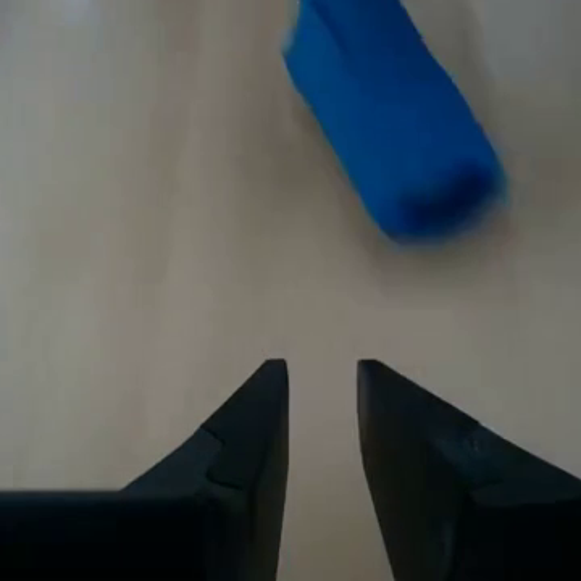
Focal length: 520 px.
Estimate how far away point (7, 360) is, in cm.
20.6
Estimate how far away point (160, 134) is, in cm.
24.0
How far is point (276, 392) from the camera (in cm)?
8.7
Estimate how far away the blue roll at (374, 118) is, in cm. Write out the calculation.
True span ≈ 4.5 cm
Edge pixels: (331, 144), (448, 75)
Apparent span = √((448 - 331)² + (144 - 75)²) = 136 px
Depth = focal length · true span / apparent span = 520 · 4.5 / 136 = 17.2 cm
